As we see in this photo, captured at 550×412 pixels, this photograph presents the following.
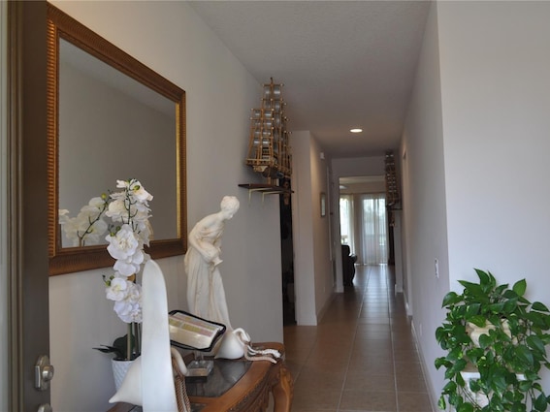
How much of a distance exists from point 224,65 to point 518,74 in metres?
1.80

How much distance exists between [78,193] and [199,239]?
597mm

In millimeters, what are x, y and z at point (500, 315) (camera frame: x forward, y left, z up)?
(1891, -954, -465)

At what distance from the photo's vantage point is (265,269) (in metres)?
3.82

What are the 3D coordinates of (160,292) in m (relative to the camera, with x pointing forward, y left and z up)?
(1.24, 0.32, -0.24)

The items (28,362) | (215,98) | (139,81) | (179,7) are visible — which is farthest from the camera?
(215,98)

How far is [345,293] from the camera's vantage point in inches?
343

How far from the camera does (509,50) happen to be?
2.19 meters

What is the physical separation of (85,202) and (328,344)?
401 centimetres

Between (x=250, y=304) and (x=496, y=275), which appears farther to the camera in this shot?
(x=250, y=304)

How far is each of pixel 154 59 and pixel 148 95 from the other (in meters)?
0.20

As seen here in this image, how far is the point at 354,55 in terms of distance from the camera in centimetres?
333

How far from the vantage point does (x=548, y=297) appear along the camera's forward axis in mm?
2137

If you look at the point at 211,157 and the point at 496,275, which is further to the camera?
the point at 211,157

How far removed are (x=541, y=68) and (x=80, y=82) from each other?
208cm

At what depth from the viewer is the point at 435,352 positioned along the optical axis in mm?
3148

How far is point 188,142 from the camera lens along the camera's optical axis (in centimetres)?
242

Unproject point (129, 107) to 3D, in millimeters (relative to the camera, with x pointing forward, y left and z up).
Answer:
(1902, 616, 419)

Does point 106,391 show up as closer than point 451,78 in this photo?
Yes

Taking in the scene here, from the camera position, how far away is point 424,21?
2770 mm

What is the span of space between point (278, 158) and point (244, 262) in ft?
3.00

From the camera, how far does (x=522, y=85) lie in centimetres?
218

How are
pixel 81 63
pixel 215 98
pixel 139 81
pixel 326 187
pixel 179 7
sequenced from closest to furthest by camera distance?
1. pixel 81 63
2. pixel 139 81
3. pixel 179 7
4. pixel 215 98
5. pixel 326 187
